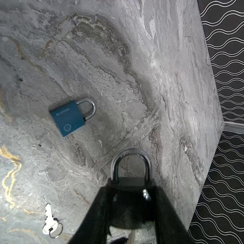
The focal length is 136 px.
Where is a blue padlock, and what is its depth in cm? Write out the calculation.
Position in the image: (70, 117)
Edge pixels: (55, 124), (94, 103)
Apparent span = sqrt((94 - 55)^2 + (124 - 103)^2) = 44 px
Physical span ≈ 6.3 cm
Distance from the camera = focal length * physical span / apparent span = 136 * 6.3 / 44 = 19.5 cm
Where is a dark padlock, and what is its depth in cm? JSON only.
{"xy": [130, 207], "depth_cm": 8.2}
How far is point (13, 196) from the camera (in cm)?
16.8
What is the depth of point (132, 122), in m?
0.287
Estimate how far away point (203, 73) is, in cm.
48.6
